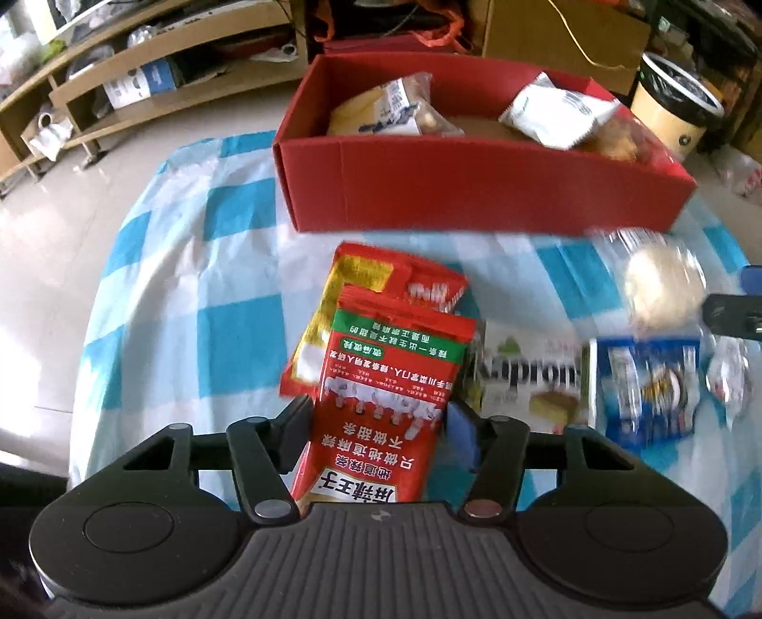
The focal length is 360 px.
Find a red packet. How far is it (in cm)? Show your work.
Pixel: (390, 394)
Edges: (315, 394), (441, 424)
Span in pixels = √((441 - 315)² + (424 - 394)²) = 130 px
Actual span ≈ 5.1 cm
Distance = focal length · actual span / span in pixels = 360 · 5.1 / 130 = 14.1 cm
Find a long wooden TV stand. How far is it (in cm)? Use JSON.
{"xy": [157, 57], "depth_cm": 49.8}
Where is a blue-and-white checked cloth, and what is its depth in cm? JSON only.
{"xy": [200, 247], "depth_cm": 21.6}
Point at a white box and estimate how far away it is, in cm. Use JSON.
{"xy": [528, 376], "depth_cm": 15.6}
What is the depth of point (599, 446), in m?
0.078
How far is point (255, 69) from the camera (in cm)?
65.3
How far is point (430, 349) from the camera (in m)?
0.134
